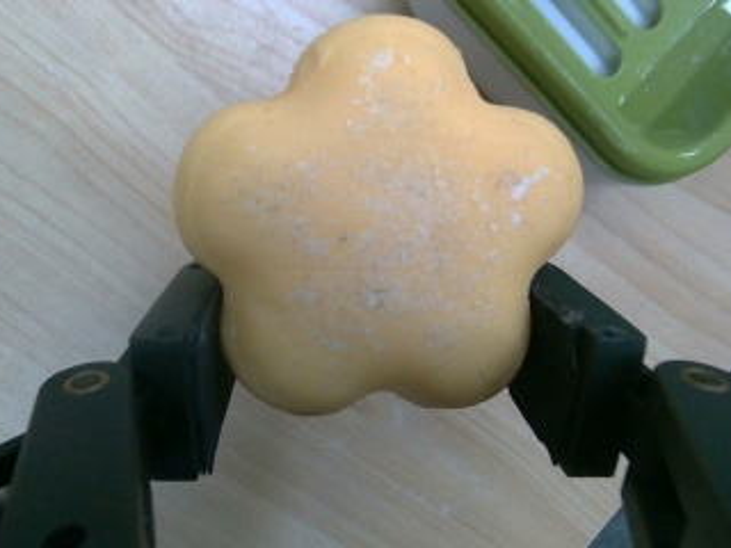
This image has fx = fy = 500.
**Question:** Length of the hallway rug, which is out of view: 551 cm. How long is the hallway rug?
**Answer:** The hallway rug is 551 cm long.

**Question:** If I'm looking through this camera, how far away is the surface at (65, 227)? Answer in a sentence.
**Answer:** The range from the camera to the surface at (65, 227) is 13.0 cm.

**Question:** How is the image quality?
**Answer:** Slightly soft and low resolution

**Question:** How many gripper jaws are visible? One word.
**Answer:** Two

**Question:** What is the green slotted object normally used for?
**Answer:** It looks like a soap dish, used to hold soap and let water drain off.

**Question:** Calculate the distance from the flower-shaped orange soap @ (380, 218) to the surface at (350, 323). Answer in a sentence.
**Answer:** Going straight from the flower-shaped orange soap @ (380, 218) to the surface at (350, 323) covers 1.6 cm.

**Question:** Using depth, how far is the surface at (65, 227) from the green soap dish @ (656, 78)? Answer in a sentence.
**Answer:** As the crow flies, the surface at (65, 227) to the green soap dish @ (656, 78) is 16.9 cm.

